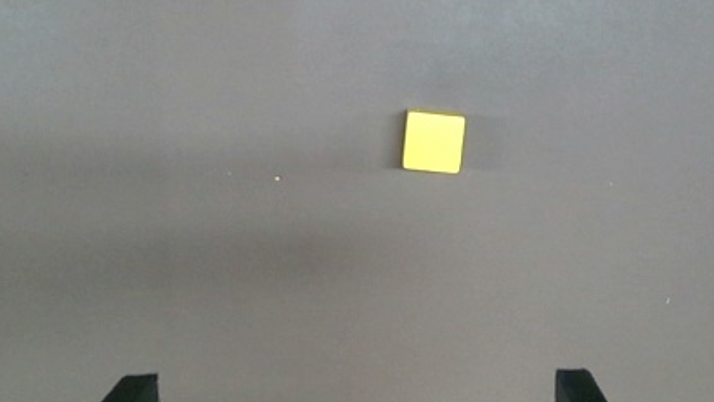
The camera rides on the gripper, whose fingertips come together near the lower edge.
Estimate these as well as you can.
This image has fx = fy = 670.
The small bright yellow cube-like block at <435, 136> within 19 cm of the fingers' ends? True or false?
False.
